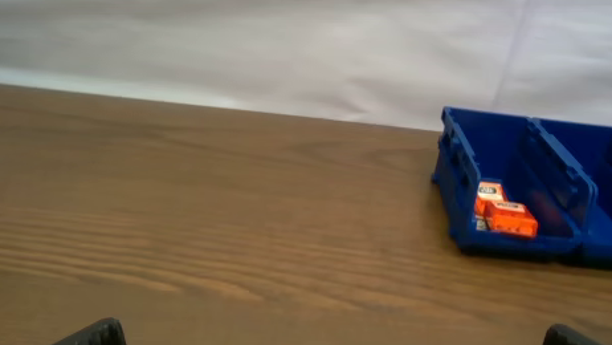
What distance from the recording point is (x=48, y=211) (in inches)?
15.39

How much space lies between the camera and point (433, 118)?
60.6 centimetres

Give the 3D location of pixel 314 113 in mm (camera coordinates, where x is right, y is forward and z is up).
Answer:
(13, 621, 84)

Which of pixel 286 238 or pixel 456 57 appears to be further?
pixel 456 57

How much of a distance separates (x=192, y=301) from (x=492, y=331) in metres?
0.220

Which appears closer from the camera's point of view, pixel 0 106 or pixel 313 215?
pixel 313 215

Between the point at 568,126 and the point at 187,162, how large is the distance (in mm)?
425

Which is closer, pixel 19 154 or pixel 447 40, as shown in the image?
pixel 19 154

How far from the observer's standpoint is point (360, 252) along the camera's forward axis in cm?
37.2

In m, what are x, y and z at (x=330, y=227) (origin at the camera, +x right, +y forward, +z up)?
(0.023, 0.400, -0.052)

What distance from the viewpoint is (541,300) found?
1.100 feet

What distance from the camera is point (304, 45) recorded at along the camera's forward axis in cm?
57.5

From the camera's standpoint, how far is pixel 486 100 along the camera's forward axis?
585 mm

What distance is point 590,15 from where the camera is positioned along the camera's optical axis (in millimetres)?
522

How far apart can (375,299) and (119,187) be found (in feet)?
0.900

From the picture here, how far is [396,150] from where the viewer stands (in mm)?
549

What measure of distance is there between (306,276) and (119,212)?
18.4 cm

